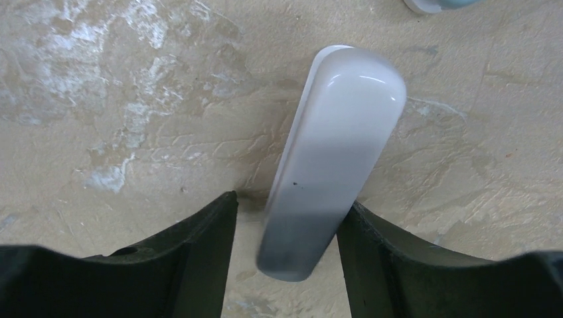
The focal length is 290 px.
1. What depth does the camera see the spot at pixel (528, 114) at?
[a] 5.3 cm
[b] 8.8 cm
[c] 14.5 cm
c
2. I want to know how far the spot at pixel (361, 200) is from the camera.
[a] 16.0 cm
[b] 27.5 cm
a
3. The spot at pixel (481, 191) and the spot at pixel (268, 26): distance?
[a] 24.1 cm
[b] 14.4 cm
b
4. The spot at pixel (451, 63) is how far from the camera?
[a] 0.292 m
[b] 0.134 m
b
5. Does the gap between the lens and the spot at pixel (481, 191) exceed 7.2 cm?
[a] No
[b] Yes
b
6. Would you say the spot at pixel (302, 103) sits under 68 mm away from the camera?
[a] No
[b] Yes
a
